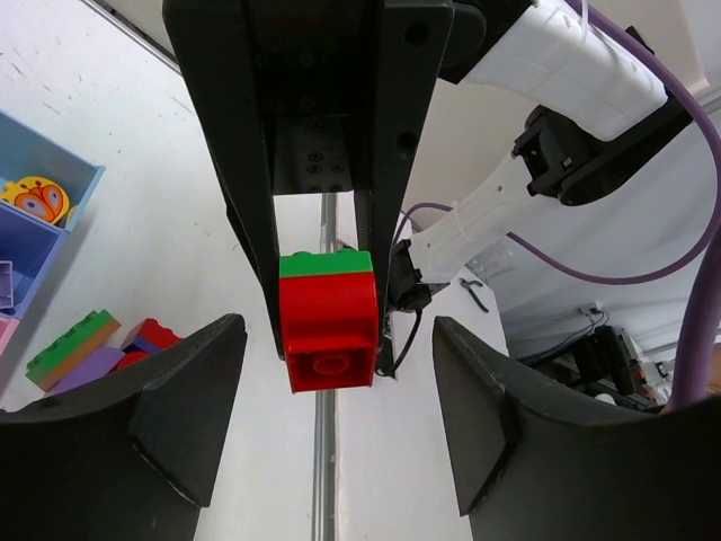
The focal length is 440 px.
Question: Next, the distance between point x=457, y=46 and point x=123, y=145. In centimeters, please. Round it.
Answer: 40 centimeters

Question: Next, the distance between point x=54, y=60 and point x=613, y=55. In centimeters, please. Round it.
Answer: 52 centimeters

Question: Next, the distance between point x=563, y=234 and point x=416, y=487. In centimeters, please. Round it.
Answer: 79 centimeters

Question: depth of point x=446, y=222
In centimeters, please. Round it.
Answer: 53 centimeters

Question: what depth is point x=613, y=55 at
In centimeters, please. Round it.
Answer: 29 centimeters

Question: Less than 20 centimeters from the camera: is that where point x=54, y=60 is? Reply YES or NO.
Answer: NO

